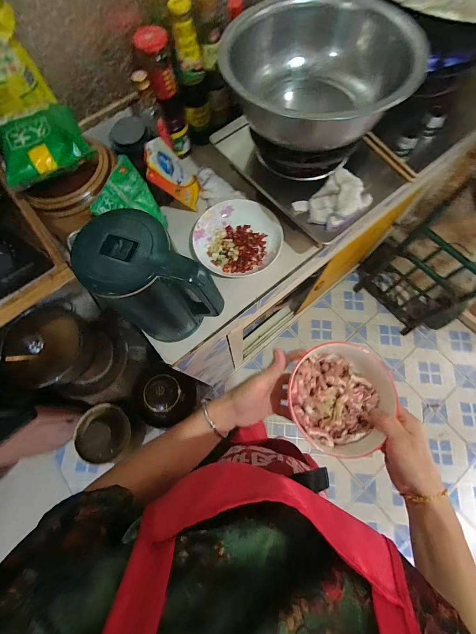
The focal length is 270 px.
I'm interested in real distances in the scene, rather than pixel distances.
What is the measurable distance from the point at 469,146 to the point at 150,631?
4.372ft

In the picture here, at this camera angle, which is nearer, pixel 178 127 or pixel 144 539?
pixel 144 539

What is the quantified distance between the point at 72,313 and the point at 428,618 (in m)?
1.104

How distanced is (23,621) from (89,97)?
0.772 metres

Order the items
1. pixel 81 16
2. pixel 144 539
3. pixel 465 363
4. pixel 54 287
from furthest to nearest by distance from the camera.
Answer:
pixel 465 363
pixel 81 16
pixel 54 287
pixel 144 539

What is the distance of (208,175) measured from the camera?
2.202 ft

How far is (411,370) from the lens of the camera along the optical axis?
4.282ft

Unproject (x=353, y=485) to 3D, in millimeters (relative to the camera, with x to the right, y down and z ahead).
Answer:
(507, 737, 1175)

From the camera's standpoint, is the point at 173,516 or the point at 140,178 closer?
the point at 173,516

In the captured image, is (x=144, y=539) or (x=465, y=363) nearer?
(x=144, y=539)

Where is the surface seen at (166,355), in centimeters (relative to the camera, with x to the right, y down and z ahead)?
(-15.4, 8.4, 57.9)

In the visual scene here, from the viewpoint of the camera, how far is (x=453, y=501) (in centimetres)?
114.2

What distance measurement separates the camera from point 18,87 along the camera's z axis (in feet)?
1.493

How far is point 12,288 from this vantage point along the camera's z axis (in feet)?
1.336

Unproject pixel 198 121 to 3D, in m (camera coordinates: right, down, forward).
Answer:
(-0.100, -0.495, 0.679)

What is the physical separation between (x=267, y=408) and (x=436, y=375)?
1292 mm

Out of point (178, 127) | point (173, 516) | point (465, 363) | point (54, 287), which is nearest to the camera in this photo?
point (173, 516)

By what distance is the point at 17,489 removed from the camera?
1205 mm

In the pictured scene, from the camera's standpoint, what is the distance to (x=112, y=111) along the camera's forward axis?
1.922 ft

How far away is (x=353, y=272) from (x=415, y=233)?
35.7 cm

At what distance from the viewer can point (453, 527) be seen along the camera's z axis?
30.2cm

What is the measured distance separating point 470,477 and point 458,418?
0.246m

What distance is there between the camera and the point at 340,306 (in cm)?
142.9
